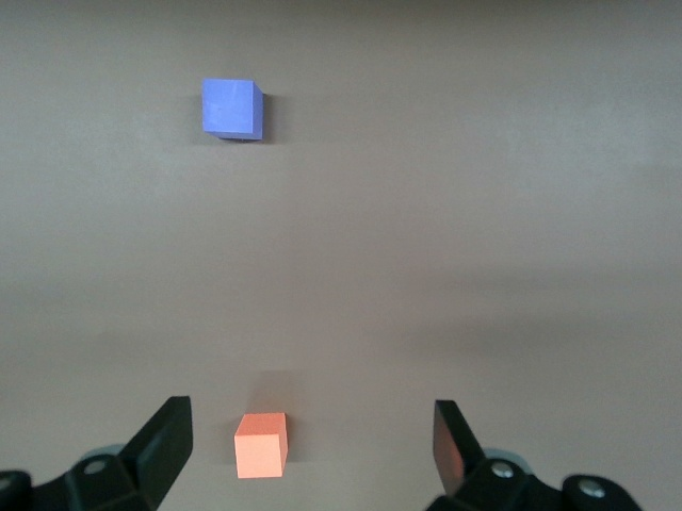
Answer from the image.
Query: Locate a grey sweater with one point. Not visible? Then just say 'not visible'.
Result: not visible
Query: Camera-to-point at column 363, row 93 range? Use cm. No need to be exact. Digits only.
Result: 54
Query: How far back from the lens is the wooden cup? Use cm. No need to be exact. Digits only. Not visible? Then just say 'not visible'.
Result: not visible
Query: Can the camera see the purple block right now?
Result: Yes
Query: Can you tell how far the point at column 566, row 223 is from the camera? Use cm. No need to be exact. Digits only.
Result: 57
